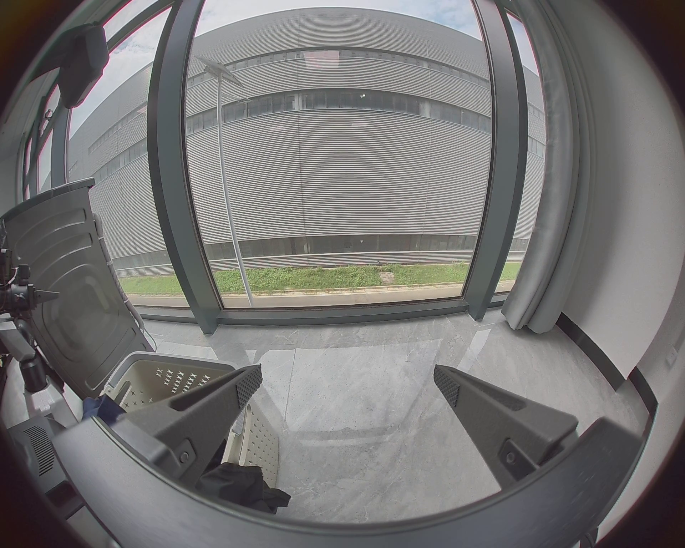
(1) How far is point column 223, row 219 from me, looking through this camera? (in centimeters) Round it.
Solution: It's about 74 centimeters away.
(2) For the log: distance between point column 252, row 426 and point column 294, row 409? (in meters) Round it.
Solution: Estimated: 0.29 meters.
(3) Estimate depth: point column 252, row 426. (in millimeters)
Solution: It's about 287 millimeters away.
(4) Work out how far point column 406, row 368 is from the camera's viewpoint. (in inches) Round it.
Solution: Maybe 27 inches.
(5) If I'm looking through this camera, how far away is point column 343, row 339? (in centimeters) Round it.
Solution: The camera is 84 centimeters from point column 343, row 339.
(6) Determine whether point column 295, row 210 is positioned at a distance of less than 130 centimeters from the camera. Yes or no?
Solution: yes
